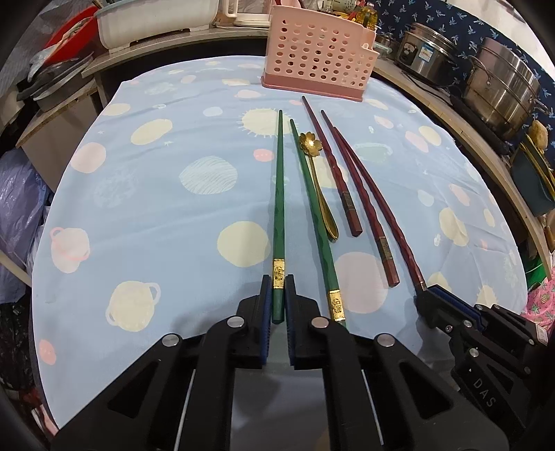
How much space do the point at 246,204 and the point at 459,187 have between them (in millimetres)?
314

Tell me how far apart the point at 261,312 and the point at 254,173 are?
0.413ft

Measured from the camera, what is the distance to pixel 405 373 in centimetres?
4.7

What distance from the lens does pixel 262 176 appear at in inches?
7.03

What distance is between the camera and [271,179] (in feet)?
0.583

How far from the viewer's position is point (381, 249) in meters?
0.151

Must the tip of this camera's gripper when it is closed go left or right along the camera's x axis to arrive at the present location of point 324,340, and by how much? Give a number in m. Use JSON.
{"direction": "right", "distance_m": 0.017}

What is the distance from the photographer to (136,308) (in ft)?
0.348

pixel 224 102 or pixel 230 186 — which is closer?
pixel 230 186

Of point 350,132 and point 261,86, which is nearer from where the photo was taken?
point 350,132

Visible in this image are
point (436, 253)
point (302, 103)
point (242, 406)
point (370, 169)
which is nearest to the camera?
point (242, 406)

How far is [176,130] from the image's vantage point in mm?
202

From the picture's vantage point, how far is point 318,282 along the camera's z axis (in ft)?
0.441

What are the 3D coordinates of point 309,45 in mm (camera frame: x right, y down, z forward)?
(48, -269, 232)

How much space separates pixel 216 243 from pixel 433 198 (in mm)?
237

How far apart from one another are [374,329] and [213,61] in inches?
21.70

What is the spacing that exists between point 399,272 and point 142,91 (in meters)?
0.441

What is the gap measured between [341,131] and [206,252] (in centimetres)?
21.4

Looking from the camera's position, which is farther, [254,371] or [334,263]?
[334,263]

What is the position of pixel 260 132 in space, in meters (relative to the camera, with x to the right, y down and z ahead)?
(-0.019, -0.100, 0.214)

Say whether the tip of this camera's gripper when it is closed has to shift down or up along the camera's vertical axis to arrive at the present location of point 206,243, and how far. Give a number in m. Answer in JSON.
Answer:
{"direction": "up", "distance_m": 0.023}

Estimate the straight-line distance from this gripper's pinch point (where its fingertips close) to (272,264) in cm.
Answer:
1.2

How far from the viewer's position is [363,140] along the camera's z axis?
9.37 inches

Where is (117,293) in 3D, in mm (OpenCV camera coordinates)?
(-107, 45, 107)

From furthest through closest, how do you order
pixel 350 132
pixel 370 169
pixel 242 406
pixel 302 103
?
pixel 302 103 → pixel 350 132 → pixel 370 169 → pixel 242 406

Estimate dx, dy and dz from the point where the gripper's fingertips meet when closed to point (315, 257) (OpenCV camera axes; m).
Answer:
(0.026, -0.013, 0.013)

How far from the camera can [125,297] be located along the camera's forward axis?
0.107 m
